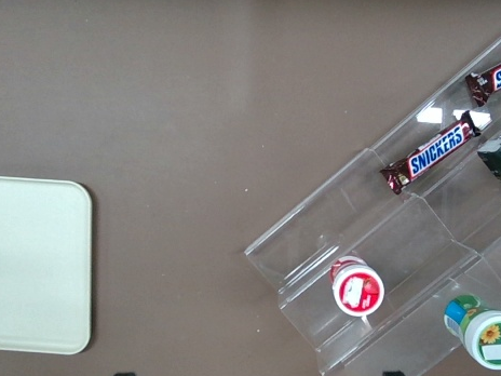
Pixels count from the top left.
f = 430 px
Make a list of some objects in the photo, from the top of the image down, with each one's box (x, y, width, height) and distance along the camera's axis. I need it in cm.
1. chocolate candy bar: [381, 111, 99, 83]; 52.8 cm
2. white and red cup: [330, 256, 54, 61]; 41.1 cm

